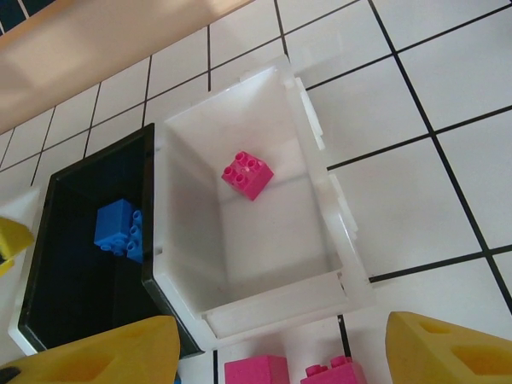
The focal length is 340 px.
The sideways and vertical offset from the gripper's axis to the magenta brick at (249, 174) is 23 mm left and 31 mm down.
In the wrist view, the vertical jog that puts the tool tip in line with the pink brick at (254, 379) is 111 mm down.
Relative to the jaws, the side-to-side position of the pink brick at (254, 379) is 13 mm left.
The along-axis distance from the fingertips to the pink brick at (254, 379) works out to 68 mm.
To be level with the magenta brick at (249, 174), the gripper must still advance 203 mm.
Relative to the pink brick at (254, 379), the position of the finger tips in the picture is higher.
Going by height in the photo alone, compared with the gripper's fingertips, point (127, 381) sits lower.
